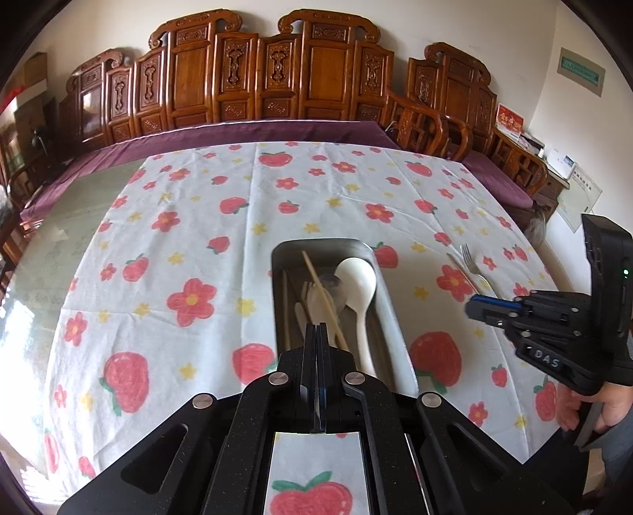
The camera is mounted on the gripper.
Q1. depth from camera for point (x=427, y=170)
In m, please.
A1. 0.592 m

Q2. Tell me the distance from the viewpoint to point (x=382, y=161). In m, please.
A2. 0.583 m

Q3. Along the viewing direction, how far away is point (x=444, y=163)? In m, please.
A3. 0.663 m

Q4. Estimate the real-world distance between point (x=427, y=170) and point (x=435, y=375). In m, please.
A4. 0.556 m

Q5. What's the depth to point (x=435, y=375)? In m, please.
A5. 0.252 m

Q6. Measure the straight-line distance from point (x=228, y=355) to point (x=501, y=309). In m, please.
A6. 0.275 m

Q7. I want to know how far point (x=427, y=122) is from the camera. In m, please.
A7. 0.793 m

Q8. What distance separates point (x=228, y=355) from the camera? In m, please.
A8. 0.247 m

